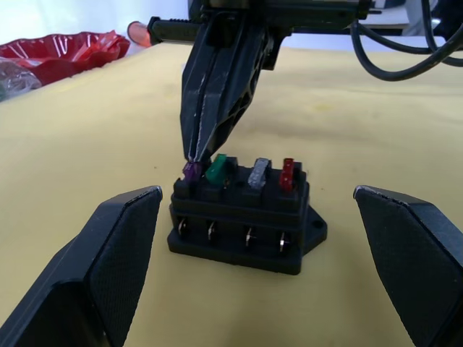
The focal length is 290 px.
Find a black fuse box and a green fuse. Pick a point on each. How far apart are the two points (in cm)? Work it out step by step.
Black fuse box: pixel (264, 228), depth ≈ 12.7 cm
Green fuse: pixel (215, 173), depth ≈ 13.0 cm
Difference in the image plane ≈ 3.2 cm
Depth difference = 13.0 - 12.7 = 0.3 cm
Straight-line distance = √(difference in the image plane² + depth difference²) = √(3.2² + 0.3²) = 3.2 cm
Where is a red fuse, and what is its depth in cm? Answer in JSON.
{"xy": [288, 163], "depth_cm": 13.0}
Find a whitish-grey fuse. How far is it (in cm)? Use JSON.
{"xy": [256, 180], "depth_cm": 12.6}
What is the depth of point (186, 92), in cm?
13.2
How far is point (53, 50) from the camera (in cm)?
54.6
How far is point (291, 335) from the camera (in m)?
0.101
